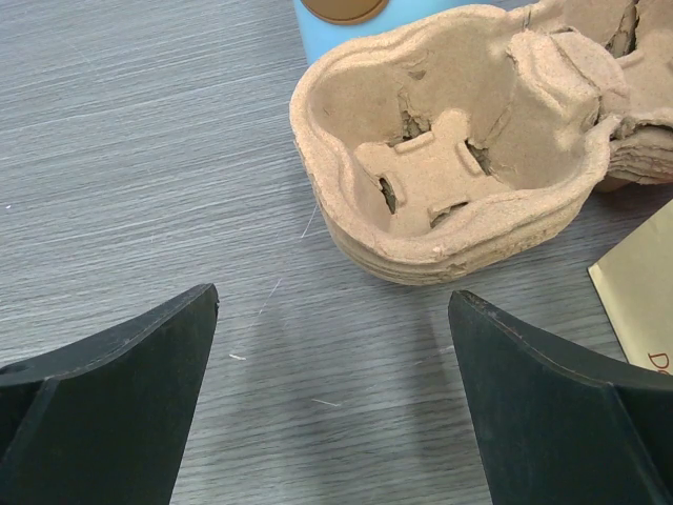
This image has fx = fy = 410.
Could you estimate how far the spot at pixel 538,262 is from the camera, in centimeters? 19.5
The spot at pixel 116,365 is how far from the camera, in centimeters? 8.4
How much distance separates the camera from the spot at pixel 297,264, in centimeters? 20.9
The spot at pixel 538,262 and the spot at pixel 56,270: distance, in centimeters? 25.3
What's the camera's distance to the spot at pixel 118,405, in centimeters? 8.5
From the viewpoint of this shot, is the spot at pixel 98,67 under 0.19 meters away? no
